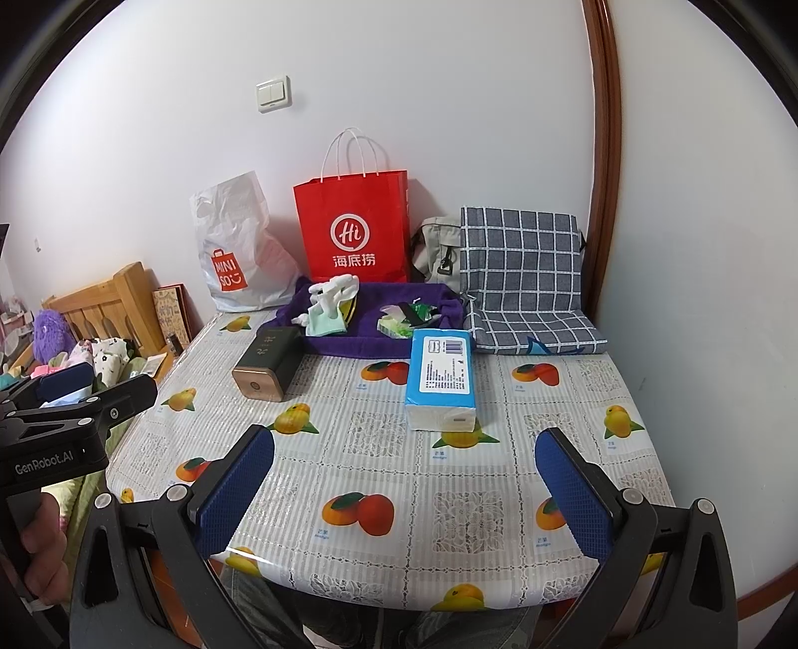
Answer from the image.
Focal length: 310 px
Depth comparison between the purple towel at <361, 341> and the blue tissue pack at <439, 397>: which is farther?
The purple towel

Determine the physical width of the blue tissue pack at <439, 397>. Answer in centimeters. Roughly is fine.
~9cm

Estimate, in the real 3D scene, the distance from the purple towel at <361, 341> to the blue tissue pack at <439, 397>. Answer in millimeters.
~193mm

